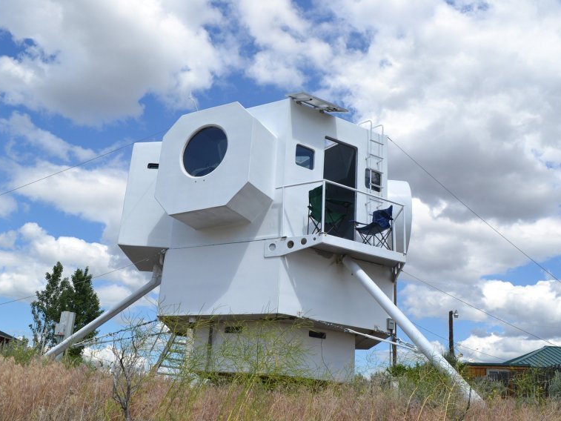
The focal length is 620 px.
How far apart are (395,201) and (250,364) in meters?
11.6

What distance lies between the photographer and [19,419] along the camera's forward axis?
7102 mm

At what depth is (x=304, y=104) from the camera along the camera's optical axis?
17.6 m

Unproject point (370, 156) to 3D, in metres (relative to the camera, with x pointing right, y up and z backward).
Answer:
(2.71, 1.64, -18.64)

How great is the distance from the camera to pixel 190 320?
16285 mm

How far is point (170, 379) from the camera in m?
8.36

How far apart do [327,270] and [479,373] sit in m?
25.1

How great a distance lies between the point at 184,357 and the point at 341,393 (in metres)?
3.18

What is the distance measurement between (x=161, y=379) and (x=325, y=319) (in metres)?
8.25

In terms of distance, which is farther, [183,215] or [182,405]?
[183,215]

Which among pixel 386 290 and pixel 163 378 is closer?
pixel 163 378

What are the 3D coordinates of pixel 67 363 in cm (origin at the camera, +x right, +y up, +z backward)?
(-374, -269, -1095)

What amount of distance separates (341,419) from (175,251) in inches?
407

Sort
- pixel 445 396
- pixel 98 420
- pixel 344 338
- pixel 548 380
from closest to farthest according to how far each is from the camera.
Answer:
pixel 98 420 < pixel 445 396 < pixel 548 380 < pixel 344 338

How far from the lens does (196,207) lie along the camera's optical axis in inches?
636

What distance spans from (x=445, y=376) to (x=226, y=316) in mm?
6418

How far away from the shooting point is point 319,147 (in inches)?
697

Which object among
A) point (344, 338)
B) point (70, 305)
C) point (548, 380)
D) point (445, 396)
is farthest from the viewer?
point (70, 305)

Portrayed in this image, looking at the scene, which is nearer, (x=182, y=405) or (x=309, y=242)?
(x=182, y=405)

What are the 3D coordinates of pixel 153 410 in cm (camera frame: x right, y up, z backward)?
(-150, -237, -735)

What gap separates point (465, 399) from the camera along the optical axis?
942 centimetres

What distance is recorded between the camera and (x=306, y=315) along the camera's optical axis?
15784 mm

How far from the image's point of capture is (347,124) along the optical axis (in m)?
18.5
